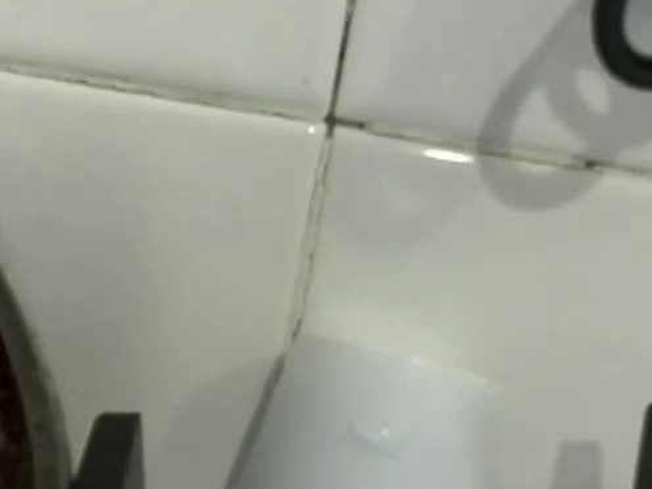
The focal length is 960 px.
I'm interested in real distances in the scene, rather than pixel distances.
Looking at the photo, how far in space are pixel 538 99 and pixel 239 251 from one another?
0.062 metres

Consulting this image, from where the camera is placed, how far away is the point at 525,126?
0.186m

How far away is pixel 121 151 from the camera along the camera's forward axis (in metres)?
0.184

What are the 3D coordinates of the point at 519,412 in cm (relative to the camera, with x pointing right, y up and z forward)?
(3.7, -3.2, 18.8)

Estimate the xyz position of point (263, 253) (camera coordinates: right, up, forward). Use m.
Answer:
(-0.012, -0.002, 0.185)

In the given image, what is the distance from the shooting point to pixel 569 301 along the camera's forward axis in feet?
0.614

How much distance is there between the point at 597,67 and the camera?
0.186m

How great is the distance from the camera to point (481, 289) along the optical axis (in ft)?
0.612

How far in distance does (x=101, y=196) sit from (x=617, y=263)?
0.098 meters

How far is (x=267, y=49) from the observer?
18.4cm

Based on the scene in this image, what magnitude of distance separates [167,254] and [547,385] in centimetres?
7.7

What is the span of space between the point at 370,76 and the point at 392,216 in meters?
0.026

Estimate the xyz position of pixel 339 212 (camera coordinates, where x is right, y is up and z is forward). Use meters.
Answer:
(0.002, 0.006, 0.185)

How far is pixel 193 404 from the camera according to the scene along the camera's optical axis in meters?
0.186

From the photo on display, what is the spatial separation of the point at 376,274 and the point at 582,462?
2.11 inches

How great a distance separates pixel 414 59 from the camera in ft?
0.605

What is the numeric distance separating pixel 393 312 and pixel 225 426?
0.130 ft

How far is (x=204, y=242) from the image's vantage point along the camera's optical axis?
185 mm
